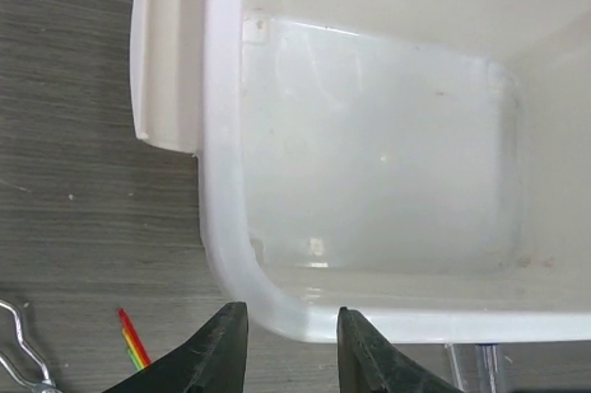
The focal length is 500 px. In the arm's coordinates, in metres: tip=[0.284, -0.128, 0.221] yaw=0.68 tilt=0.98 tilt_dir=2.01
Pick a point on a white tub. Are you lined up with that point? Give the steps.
White tub: pixel (437, 129)
Going straight down, the gripper lands at: (262, 311)
Gap right in the image ≈ 0.198 m
Gap up in the image ≈ 0.140 m
Image right, in the arm's axes = (cos(yaw), sin(yaw)) = (cos(0.68), sin(0.68)) = (0.778, 0.629)
Image up, in the arm's axes = (-sin(yaw), cos(yaw)) = (-0.629, 0.778)
Move = gap right × image right + gap up × image up = 0.198 × (0.778, 0.629) + 0.140 × (-0.629, 0.778) = (0.066, 0.233) m
Goal = tip + move = (0.284, -0.128) + (0.066, 0.233) = (0.350, 0.105) m
Length of the move = √(0.066² + 0.233²) = 0.242 m
Lined up (within 0.02 m)? 0.242 ≥ 0.02, so no
